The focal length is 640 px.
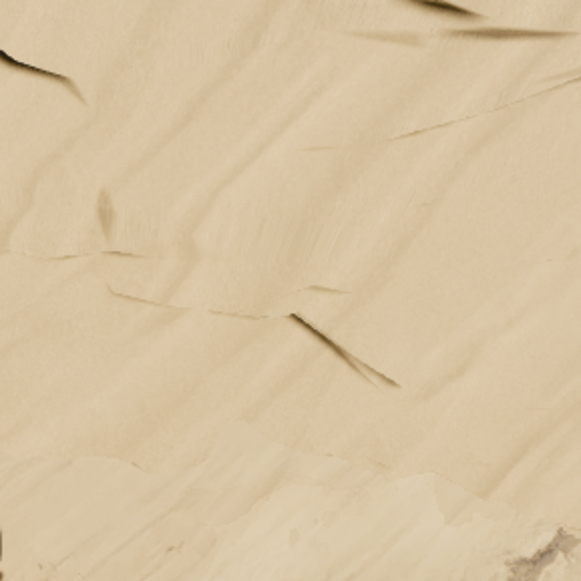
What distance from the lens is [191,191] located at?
21.7ft

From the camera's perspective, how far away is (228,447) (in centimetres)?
2239

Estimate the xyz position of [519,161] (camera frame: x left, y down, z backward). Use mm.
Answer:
(-2521, -1431, -6788)

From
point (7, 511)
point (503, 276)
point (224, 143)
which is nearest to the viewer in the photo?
point (224, 143)

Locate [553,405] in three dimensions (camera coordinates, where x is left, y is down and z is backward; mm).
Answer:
(-3517, 1441, -8802)

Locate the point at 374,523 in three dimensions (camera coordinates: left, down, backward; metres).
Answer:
(-2.97, 7.64, -23.75)

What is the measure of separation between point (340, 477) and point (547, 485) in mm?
13691

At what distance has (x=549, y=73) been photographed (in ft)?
18.7

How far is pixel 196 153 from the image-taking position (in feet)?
21.8

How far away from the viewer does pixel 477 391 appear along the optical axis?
8306 mm

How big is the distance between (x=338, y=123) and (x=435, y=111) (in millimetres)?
961

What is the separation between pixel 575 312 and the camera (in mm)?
8798

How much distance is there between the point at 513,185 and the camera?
695 cm

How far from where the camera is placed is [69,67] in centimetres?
657

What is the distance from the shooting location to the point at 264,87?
21.2ft

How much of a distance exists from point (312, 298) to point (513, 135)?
302 centimetres

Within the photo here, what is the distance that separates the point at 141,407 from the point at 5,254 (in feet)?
7.93

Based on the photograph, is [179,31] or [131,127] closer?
[179,31]

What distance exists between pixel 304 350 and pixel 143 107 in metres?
3.58

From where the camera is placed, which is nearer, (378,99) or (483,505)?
(378,99)

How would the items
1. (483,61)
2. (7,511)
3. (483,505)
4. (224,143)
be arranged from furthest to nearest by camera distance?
(483,505) > (7,511) > (224,143) > (483,61)

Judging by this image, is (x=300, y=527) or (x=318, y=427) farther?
(x=300, y=527)

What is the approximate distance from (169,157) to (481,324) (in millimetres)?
4362
